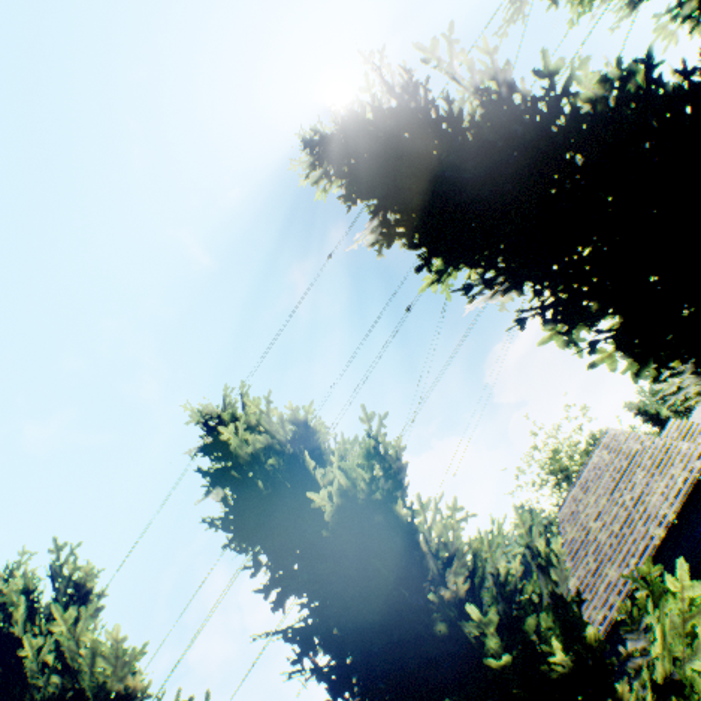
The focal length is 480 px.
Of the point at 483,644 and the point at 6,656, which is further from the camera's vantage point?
the point at 6,656

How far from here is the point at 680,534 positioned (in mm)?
21608

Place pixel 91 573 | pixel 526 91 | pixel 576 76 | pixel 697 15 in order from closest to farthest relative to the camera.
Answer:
pixel 576 76
pixel 526 91
pixel 697 15
pixel 91 573

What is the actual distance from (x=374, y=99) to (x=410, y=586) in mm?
6978

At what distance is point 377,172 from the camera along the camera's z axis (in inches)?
308

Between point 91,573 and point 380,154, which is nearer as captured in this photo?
point 380,154

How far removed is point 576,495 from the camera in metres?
27.7

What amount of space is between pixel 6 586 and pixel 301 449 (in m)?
6.80

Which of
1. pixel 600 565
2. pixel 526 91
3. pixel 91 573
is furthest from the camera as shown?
pixel 600 565

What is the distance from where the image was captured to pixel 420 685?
490cm

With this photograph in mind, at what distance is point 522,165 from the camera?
6.75 metres

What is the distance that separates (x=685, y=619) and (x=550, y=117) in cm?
573

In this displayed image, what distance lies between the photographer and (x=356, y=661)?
5335mm

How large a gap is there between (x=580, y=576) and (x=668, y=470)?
645cm

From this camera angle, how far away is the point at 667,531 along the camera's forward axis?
21675 millimetres

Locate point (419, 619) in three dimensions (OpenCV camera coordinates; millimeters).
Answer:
(718, 2894, 5316)

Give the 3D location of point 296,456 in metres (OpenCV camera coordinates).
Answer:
(-0.83, 1.57, 7.11)

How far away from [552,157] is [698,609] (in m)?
5.25

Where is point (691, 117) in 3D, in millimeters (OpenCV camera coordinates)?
(3861, -2675, 5736)

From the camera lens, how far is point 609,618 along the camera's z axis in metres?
21.5

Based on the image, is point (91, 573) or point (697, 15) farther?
point (91, 573)

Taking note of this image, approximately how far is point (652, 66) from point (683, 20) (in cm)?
388

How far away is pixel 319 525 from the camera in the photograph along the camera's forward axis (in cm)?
600
